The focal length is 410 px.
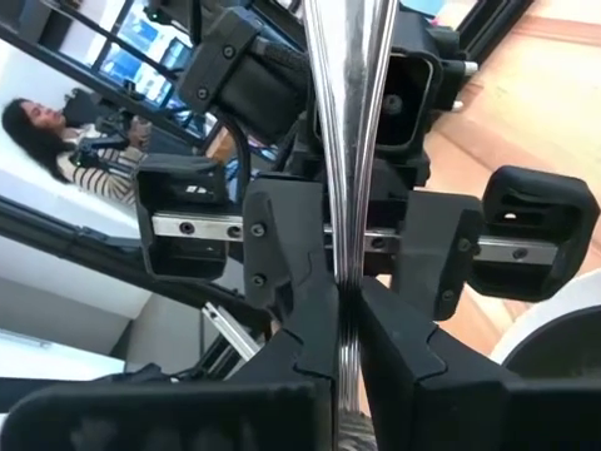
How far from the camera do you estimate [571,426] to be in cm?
3.5

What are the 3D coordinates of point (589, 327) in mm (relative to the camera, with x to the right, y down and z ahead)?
(157, 56, 214)

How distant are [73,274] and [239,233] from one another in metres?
4.716

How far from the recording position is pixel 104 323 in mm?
4497

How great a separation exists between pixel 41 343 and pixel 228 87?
4833 millimetres

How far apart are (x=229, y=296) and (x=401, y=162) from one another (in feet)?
1.541

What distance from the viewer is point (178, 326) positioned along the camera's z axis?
3.458 m

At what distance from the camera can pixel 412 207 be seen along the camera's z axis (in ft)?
0.485

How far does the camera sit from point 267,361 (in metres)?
0.063

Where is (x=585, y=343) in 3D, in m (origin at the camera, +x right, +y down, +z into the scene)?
(0.157, 0.065, 0.215)

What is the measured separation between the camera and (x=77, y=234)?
509 millimetres

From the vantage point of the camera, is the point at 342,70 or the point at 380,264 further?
the point at 380,264

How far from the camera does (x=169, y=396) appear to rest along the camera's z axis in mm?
35

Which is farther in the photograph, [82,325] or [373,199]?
[82,325]

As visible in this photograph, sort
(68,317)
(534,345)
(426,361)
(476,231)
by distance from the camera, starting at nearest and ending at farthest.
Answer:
1. (426,361)
2. (476,231)
3. (534,345)
4. (68,317)

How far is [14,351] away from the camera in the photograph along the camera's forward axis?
151.26 inches

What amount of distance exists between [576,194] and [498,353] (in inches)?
8.05
